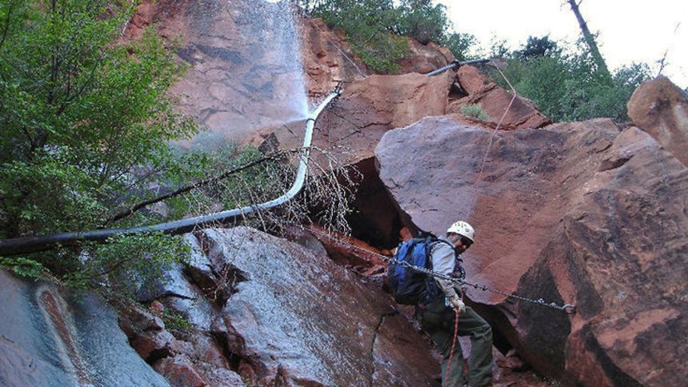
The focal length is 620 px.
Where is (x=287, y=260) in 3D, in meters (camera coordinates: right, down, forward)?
(-0.76, 0.90, 8.36)

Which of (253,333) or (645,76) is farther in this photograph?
(645,76)

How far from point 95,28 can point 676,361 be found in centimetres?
592

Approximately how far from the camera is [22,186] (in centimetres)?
493

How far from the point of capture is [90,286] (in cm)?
528

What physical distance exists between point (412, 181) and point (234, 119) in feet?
23.2

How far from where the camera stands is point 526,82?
1667 centimetres

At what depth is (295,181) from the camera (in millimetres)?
6648

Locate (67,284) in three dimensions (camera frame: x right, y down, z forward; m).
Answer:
(-2.24, 0.74, 5.04)

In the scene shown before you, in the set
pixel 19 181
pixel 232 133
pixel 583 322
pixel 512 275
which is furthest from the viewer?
pixel 232 133

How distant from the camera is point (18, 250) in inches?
194

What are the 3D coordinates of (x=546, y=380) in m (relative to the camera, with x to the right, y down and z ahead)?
(2.22, 2.05, 6.81)

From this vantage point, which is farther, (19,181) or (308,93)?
(308,93)

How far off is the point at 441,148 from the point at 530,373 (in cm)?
353

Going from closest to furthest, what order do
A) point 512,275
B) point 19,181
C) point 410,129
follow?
point 19,181, point 512,275, point 410,129

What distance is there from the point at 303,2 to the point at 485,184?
12275 millimetres

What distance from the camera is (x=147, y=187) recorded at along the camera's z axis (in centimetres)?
658

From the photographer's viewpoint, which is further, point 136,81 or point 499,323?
point 499,323

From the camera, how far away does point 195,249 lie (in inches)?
302

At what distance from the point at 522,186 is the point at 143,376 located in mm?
5417

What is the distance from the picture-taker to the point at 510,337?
7.21 m

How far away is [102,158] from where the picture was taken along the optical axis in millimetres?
5695

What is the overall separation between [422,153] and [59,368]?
6290 mm
